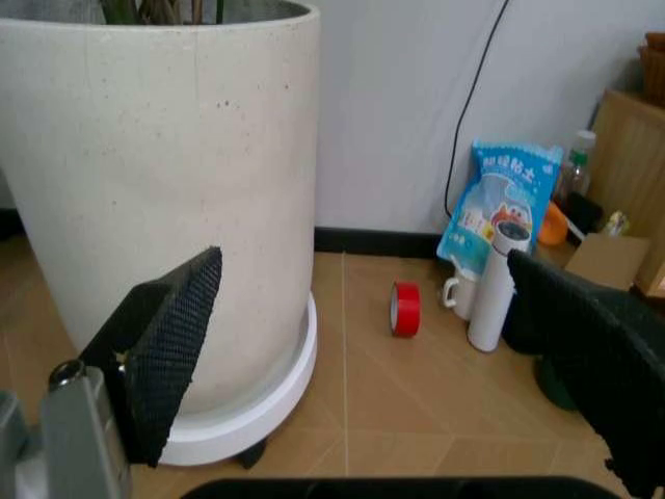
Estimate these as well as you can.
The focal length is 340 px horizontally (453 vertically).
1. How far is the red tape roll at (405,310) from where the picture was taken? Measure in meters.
0.736 m
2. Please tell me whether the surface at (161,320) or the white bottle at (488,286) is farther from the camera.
the white bottle at (488,286)
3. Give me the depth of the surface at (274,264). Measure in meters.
0.440 m
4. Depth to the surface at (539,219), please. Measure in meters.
0.748 m
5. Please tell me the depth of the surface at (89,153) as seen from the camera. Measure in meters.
0.302 m
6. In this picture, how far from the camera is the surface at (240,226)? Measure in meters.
0.383 m
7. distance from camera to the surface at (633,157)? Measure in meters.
0.701 m
